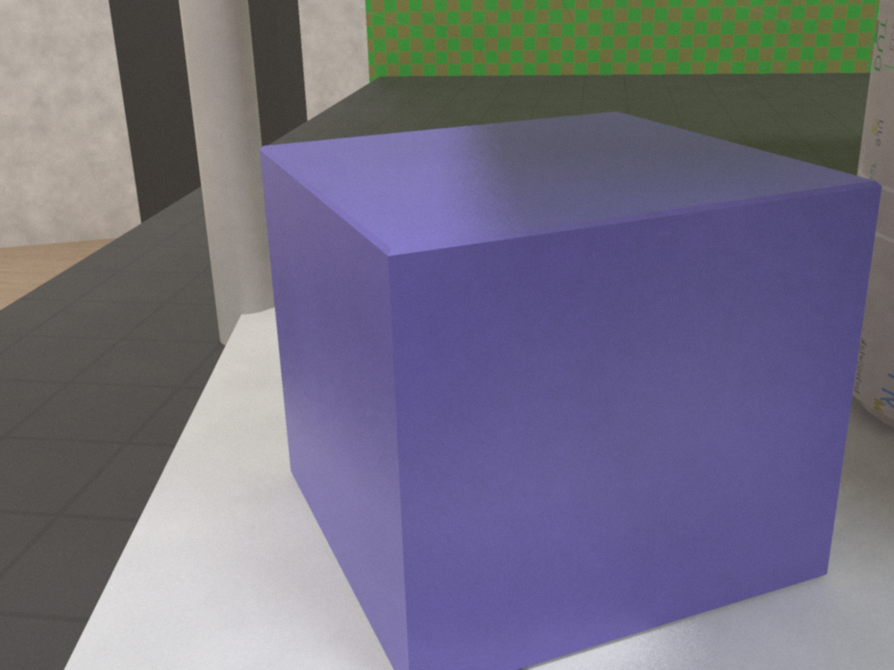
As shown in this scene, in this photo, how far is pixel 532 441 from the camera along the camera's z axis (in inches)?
6.21

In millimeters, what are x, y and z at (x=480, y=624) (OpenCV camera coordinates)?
(6, 49, 167)

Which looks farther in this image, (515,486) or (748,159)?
(748,159)

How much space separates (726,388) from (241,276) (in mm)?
212

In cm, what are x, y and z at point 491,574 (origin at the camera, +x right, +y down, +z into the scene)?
(0.7, 4.0, 16.4)

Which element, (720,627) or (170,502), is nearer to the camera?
(720,627)

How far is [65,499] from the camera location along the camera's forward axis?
258mm

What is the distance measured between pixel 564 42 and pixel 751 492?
899 mm

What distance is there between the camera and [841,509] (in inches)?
8.67

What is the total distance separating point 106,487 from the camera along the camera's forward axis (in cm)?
26.3

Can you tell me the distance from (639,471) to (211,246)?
0.704 ft

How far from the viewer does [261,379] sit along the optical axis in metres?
0.29

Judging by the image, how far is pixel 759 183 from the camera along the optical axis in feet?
0.55

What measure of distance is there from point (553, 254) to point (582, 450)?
3.5 centimetres

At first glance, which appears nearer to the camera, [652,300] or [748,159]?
[652,300]

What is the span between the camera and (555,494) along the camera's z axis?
16.3cm

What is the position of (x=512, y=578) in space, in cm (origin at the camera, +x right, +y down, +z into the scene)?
(1.1, 4.1, 16.6)

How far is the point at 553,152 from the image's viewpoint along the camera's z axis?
0.645 ft

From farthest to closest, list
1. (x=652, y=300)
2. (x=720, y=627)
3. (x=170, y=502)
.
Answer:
(x=170, y=502) > (x=720, y=627) > (x=652, y=300)

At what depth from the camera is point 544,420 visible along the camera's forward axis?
157 millimetres

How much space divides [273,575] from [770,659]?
0.322 feet

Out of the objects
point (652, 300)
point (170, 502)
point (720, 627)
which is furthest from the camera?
point (170, 502)

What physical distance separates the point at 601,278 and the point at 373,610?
0.250ft
